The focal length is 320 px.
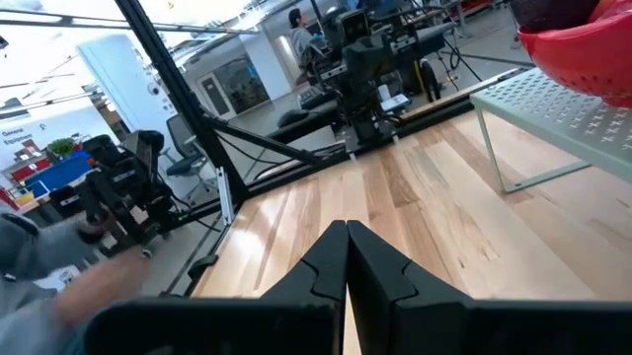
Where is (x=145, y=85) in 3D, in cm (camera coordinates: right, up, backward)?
(-233.0, 128.2, -432.9)

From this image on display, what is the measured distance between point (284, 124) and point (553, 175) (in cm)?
87.9

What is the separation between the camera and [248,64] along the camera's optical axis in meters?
4.633

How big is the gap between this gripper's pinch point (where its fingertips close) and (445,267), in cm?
28.1

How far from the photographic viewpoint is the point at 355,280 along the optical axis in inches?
3.46

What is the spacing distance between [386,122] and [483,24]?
5.723m

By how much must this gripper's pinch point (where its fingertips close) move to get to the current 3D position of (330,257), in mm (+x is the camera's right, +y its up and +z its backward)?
(-8, 0, 33)

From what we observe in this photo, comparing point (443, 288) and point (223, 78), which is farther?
point (223, 78)

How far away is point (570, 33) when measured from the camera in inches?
7.48

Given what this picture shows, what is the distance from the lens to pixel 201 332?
0.036m

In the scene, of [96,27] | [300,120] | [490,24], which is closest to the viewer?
[300,120]

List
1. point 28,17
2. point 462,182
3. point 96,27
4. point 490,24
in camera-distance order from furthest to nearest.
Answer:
point 490,24 > point 96,27 > point 28,17 > point 462,182

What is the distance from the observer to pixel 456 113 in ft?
2.374

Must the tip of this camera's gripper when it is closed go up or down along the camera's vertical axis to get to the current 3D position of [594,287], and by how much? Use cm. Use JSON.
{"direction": "down", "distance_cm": 7.0}

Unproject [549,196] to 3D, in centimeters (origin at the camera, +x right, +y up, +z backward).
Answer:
(27.2, -2.0, -37.4)

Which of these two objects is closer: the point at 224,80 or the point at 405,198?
the point at 405,198

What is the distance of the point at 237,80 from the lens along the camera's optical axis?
4.650 meters

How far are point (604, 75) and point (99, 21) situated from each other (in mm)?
5201

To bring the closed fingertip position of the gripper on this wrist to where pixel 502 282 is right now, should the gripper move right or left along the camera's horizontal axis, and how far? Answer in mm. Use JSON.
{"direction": "right", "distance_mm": 164}

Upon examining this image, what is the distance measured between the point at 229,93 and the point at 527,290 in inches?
189.83

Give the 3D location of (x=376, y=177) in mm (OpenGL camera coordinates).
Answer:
(114, 5, -625)

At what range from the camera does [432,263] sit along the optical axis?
36.2 centimetres

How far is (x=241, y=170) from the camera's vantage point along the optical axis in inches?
33.85

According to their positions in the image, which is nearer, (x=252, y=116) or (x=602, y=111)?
(x=602, y=111)

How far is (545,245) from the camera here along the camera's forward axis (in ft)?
1.042

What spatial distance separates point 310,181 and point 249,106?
4.264m

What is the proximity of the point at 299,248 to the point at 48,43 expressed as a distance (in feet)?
15.722
